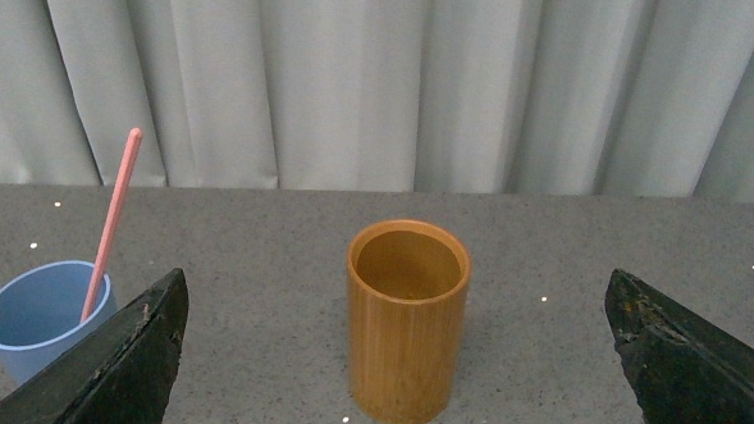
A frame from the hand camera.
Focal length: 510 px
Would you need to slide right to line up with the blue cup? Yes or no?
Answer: no
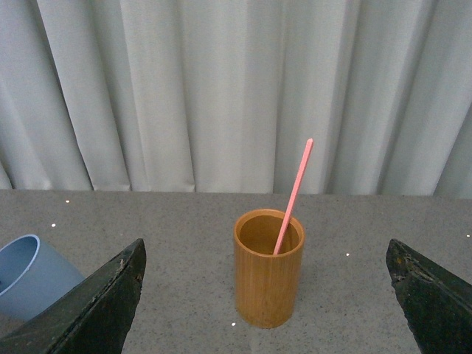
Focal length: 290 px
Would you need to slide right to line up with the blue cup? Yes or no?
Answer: no
